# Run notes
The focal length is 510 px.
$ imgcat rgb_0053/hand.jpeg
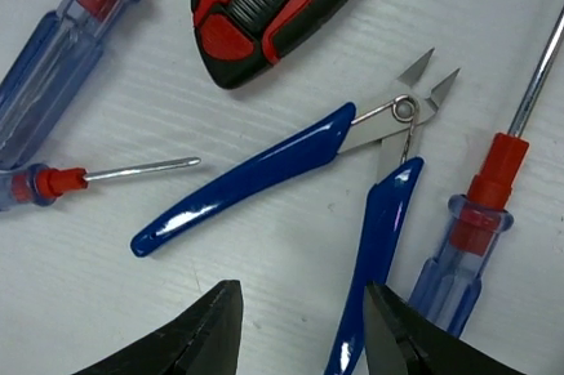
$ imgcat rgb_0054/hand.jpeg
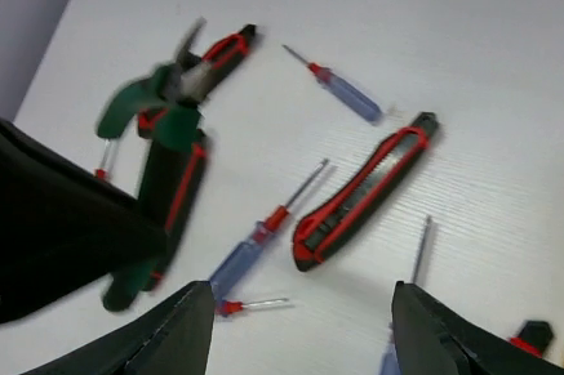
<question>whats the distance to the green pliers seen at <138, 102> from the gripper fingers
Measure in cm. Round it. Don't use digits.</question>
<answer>seventeen centimetres</answer>
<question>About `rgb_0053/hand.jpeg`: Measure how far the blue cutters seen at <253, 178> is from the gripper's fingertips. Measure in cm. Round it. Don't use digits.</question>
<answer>four centimetres</answer>
